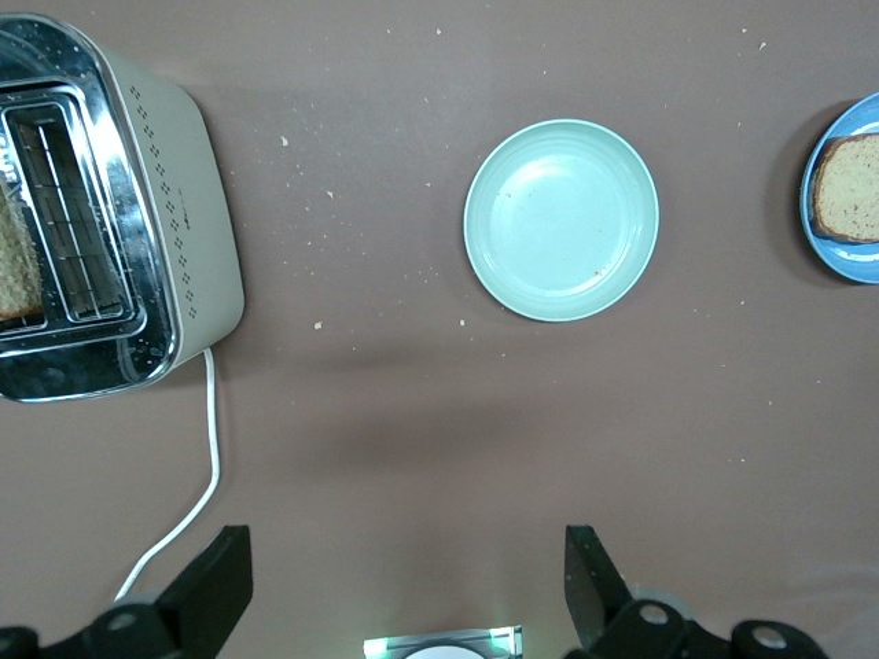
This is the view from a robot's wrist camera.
Question: Horizontally speaking, does the toaster need to move left or right to be in the middle of the image?
Answer: right

Question: Along the horizontal axis of the image, is the toaster left or right of the blue plate at <563, 206>?
Answer: left

Question: Measured from the camera, is the blue plate at <563, 206> closer or farther than the toaster?
Answer: farther

Question: Quick question: up or down in the image to get the gripper closer to the toaster?
Answer: up

